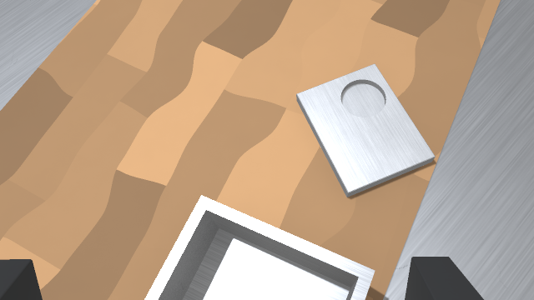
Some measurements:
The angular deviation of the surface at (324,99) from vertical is 90°.
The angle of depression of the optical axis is 64°.
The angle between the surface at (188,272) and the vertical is 0°.
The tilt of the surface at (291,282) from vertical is 90°.
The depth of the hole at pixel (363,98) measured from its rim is 0.6cm.
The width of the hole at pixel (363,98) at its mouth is 3.4cm.
